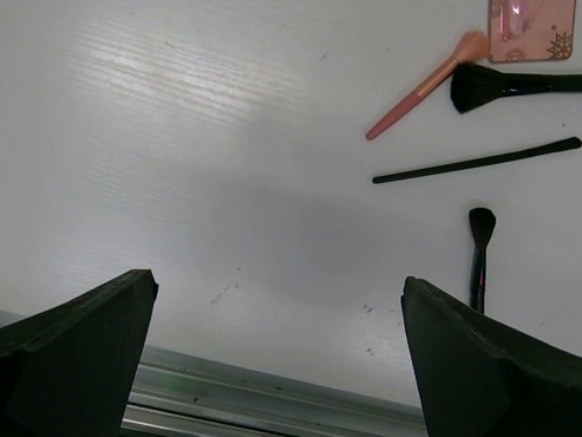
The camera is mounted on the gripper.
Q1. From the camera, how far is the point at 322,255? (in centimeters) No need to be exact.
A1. About 39 cm from the camera.

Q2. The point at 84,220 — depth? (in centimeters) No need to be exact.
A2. Roughly 38 cm.

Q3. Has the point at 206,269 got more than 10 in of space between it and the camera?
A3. yes

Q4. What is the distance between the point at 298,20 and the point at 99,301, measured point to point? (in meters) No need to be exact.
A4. roughly 0.30 m

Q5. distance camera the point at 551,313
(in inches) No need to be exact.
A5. Maybe 16 in.

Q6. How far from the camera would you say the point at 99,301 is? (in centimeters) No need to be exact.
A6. The depth is 11 cm.

